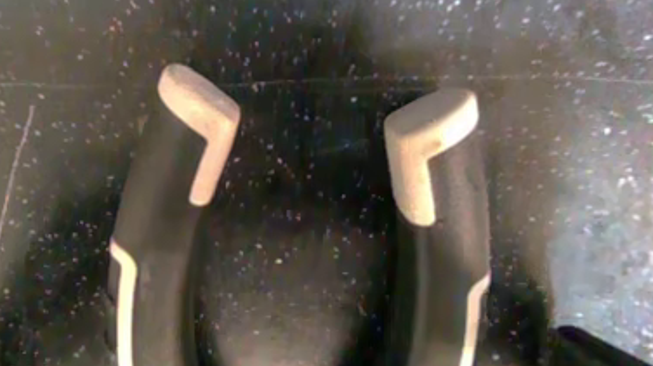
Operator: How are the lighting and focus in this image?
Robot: The image is soft and a little blurry, with a pale glare on the right side of the surface.
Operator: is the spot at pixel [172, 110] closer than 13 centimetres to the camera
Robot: yes
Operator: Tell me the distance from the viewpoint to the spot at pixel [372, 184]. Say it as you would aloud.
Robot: nine centimetres
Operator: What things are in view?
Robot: There are two black handles with beige tips, a dark speckled surface, and part of a black object in the bottom right corner.
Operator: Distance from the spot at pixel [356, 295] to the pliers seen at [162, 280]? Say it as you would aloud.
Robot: three centimetres
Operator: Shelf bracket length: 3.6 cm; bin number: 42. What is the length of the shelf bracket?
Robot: 3.6 cm
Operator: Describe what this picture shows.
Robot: Two curved black handles with pale beige tips, which look like the grips of a hand tool such as pliers, reach up from the bottom edge over a dark, speckled surface.
